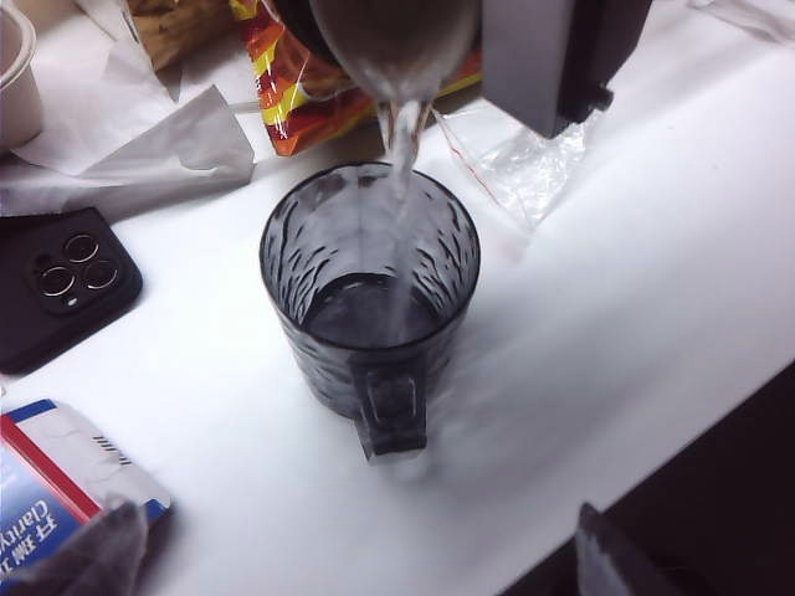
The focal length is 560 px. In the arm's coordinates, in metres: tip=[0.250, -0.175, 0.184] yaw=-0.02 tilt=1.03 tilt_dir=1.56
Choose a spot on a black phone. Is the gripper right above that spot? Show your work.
Black phone: at (70, 278)
Going straight down, the gripper lands at: (382, 585)
Offset right in the picture ≈ -0.159 m
Offset up in the picture ≈ 0.130 m
Picture right, in the arm's axes = (cos(yaw), sin(yaw)) = (cos(-0.02), sin(-0.02)) = (1.000, -0.020)
Picture up, in the arm's axes = (-sin(yaw), cos(yaw)) = (0.020, 1.000)
Move = offset right · picture right + offset up · picture up = -0.159 · (1.000, -0.020) + 0.130 · (0.020, 1.000) = (-0.156, 0.133) m
New position = tip + move = (0.250, -0.175) + (-0.156, 0.133) = (0.094, -0.042) m
Length of the move = √((-0.156)² + 0.133²) = 0.205 m
Lined up (within 0.02 m)? 0.205 ≥ 0.02, so no
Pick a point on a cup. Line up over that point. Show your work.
Cup: at (370, 272)
Going straight down, the gripper lands at: (382, 585)
Offset right in the picture ≈ -0.012 m
Offset up in the picture ≈ 0.136 m
Picture right, in the arm's axes = (cos(yaw), sin(yaw)) = (cos(-0.02), sin(-0.02)) = (1.000, -0.020)
Picture up, in the arm's axes = (-sin(yaw), cos(yaw)) = (0.020, 1.000)
Move = offset right · picture right + offset up · picture up = -0.012 · (1.000, -0.020) + 0.136 · (0.020, 1.000) = (-0.009, 0.136) m
New position = tip + move = (0.250, -0.175) + (-0.009, 0.136) = (0.241, -0.039) m
Length of the move = √((-0.009)² + 0.136²) = 0.136 m
Lined up before moving (within 0.02 m)? 0.136 ≥ 0.02, so no
